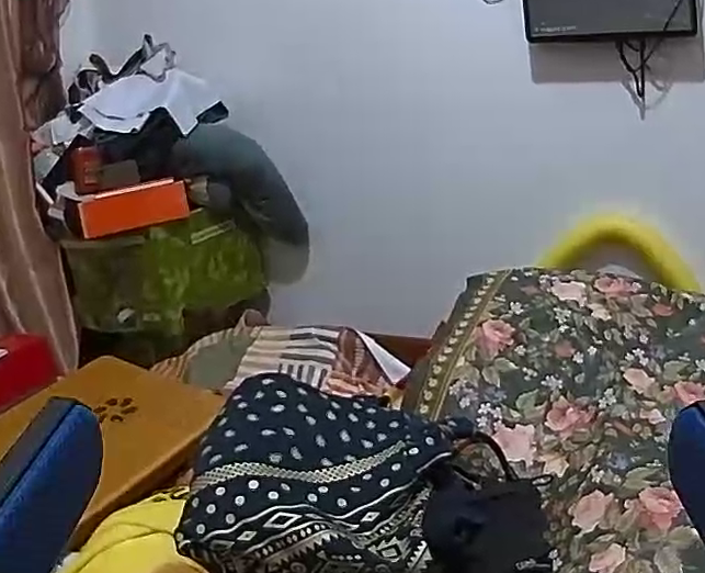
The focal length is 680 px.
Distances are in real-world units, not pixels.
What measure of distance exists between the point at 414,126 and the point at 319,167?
32.1 cm

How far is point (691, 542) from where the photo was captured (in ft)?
1.530

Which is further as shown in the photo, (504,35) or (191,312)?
(191,312)

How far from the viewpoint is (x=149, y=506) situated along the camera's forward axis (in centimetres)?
67.0

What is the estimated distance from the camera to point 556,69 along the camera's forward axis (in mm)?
1494

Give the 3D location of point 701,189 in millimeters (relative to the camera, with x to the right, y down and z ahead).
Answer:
(816, -213, 1420)

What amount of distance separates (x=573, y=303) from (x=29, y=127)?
180.8 centimetres

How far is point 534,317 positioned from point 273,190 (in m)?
1.131

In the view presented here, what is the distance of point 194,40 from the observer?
6.413 ft

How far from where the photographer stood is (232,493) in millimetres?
514

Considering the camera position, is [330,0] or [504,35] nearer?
[504,35]

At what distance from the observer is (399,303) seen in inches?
75.98

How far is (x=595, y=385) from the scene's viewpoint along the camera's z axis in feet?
2.536

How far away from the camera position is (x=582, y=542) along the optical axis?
0.539 meters

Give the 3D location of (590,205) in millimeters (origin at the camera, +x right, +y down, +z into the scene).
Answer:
(581, -190, 1570)

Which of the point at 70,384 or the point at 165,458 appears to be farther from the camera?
the point at 70,384

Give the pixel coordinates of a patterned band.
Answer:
(314, 497)

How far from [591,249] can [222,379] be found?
3.041 feet
